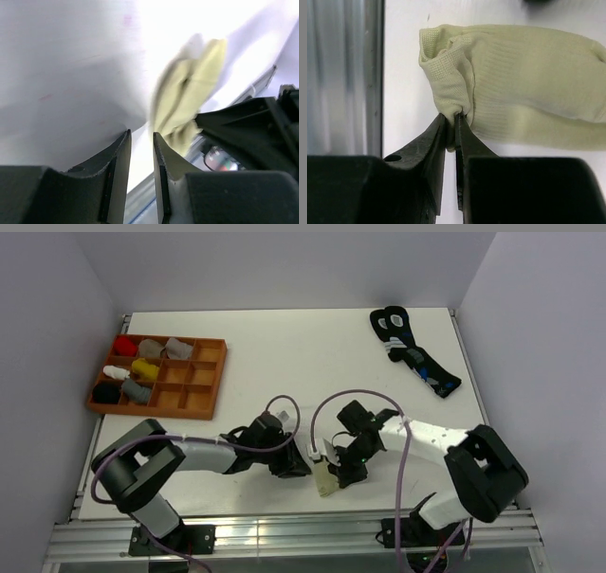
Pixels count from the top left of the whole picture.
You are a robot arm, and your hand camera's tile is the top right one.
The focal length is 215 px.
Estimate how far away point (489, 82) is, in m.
0.133
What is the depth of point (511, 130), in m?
0.143
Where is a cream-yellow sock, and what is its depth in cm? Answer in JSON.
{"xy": [526, 93], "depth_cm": 12.8}
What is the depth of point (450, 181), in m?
0.177
